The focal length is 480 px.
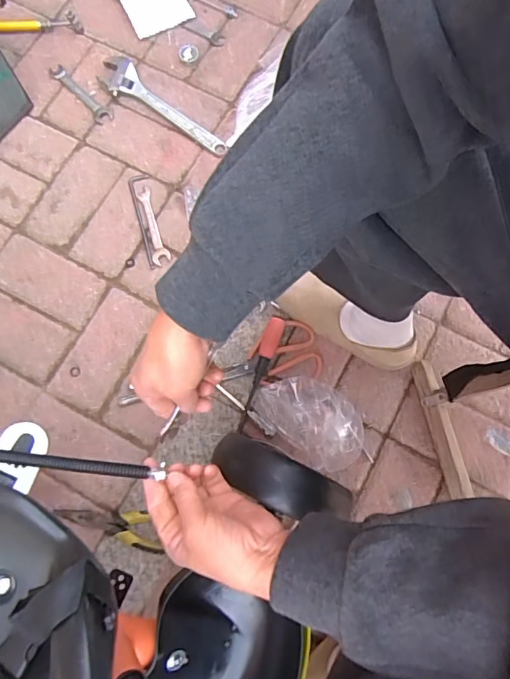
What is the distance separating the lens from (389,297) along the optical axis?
0.562 meters

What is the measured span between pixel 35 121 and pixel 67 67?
0.120 metres

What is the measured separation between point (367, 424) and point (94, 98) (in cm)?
73.2

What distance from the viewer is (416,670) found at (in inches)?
12.03

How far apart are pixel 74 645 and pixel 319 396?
515 millimetres

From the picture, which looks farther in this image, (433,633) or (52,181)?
(52,181)

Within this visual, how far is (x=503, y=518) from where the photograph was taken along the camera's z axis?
1.002ft

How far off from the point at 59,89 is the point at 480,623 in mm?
969

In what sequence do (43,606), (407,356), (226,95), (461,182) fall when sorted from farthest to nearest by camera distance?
(226,95) > (407,356) > (461,182) > (43,606)

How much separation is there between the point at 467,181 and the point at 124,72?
0.715 m

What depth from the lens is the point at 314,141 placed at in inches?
11.59

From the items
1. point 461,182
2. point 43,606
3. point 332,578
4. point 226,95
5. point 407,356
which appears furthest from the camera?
point 226,95

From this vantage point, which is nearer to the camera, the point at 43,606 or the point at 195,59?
the point at 43,606

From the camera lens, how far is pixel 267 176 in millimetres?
310

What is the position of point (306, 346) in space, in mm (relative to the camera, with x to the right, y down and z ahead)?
(80, 12, 743)

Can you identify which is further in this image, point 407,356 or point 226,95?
point 226,95

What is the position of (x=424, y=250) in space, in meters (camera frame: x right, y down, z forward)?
(0.149, -0.079, 0.423)

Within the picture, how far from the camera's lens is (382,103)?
281 mm

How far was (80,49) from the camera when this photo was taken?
871 mm

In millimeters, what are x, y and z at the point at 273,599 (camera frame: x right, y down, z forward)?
(13, 184, 339)

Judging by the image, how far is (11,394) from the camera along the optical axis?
28.49 inches

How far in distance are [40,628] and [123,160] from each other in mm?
748

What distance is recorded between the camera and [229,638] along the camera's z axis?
548mm
